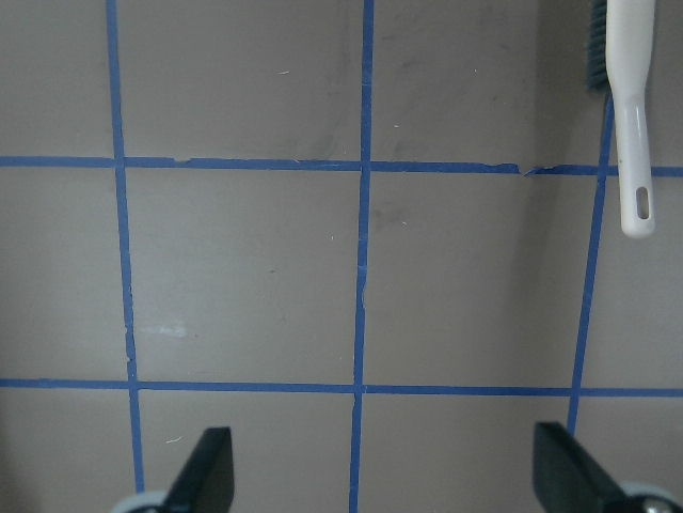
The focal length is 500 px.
Tell me how much farther the gripper must advance to line up with the white brush handle near x=630, y=16. I need it in centimeters. -> 28.3 cm
Check the wrist cam and decide if the hand goes up or down to aim at the white brush handle near x=630, y=16. -> Up
Determine the left-right offset of the white brush handle near x=630, y=16 from the fingertips. I need it in centimeters. -> Right by 22.7 cm
